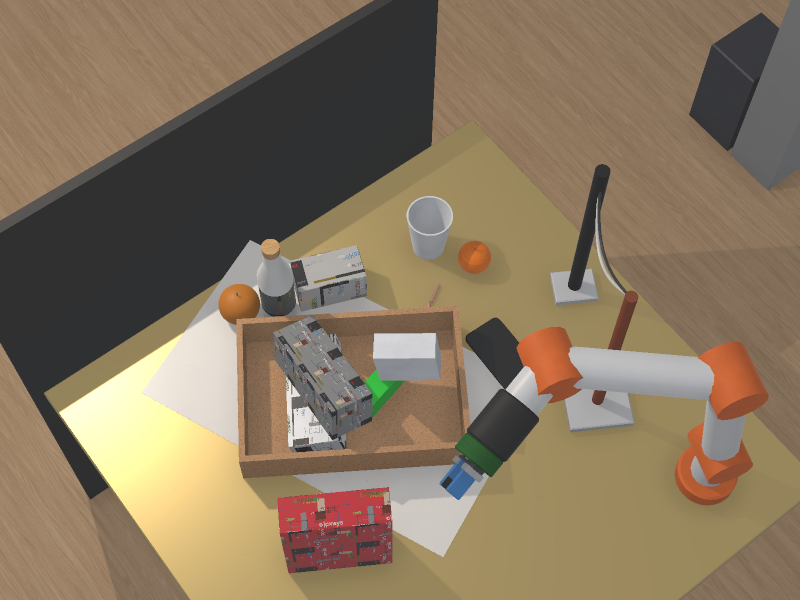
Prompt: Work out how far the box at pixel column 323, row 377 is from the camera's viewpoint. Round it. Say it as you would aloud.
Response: Two hundred twenty-three centimetres.

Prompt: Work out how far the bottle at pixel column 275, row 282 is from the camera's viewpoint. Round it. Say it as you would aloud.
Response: Two hundred twenty-eight centimetres.

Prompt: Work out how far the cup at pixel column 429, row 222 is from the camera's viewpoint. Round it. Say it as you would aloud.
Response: Two hundred forty-eight centimetres.

